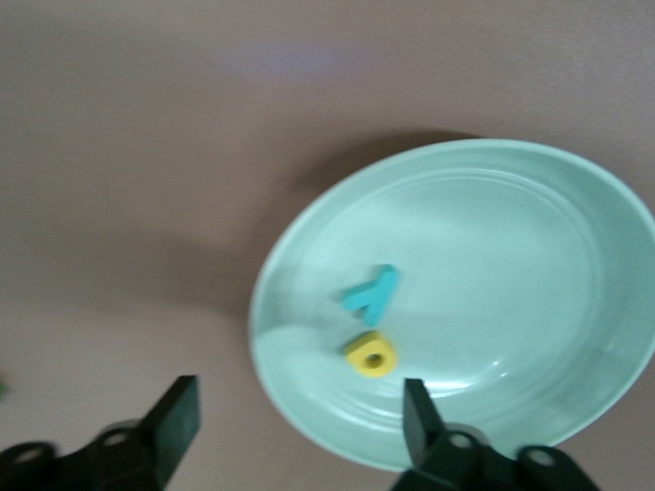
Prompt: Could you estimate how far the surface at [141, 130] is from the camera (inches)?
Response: 6.9

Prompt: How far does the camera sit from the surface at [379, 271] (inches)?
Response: 7.9

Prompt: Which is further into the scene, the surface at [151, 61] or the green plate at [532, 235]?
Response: green plate at [532, 235]

